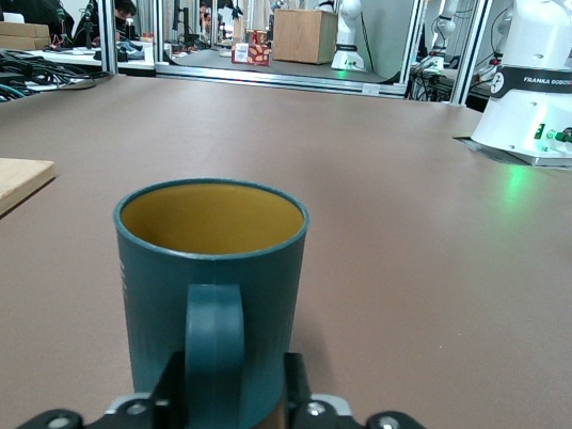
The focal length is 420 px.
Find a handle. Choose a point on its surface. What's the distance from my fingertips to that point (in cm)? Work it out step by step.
Where the fingertips would meet: at (237, 374), depth ≈ 16.4 cm
Handle: at (213, 353), depth ≈ 12.4 cm
Ahead = object depth − fingertip depth = 12.4 − 16.4 = -4.0 cm
Right of the fingertips ≈ -0.5 cm
Down from the fingertips ≈ -2.1 cm
Total distance = √(ahead² + right² + down²) = √((-4.0)² + (-0.5)² + (-2.1)²) = 4.5 cm
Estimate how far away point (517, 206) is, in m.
0.50
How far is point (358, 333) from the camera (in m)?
0.26
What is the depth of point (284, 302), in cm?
16.4
